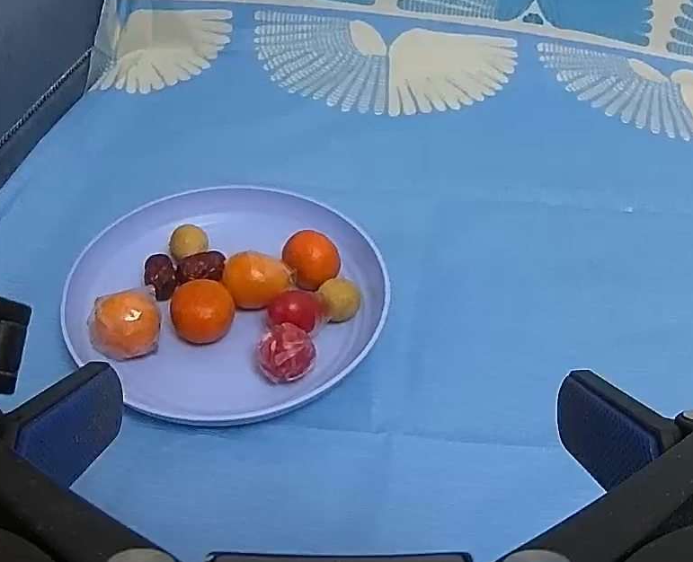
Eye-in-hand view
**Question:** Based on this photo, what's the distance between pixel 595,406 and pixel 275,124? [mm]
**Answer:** 498 mm

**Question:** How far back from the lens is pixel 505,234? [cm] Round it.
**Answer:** 47 cm

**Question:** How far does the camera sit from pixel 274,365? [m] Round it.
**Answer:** 0.36 m

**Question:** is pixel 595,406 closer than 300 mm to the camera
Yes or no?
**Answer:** Yes

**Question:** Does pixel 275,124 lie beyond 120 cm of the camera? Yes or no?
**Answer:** No

